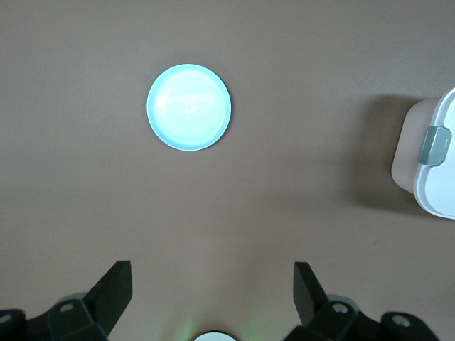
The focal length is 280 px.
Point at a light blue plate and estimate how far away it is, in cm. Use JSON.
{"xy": [188, 101], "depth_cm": 60.1}
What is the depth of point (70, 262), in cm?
69.5
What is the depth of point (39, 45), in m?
0.60
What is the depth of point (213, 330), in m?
0.71
